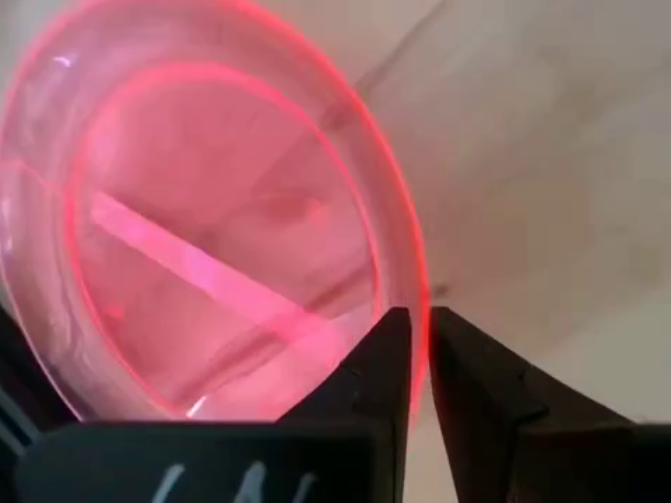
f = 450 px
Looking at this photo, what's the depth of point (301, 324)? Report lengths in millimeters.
147 mm.
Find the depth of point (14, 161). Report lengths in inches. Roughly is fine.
7 in.
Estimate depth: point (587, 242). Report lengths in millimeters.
115 mm.
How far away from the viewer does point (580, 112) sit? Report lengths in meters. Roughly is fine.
0.11 m.
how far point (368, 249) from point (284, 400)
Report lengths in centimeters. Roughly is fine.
6 cm.
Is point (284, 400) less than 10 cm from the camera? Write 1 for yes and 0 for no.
0
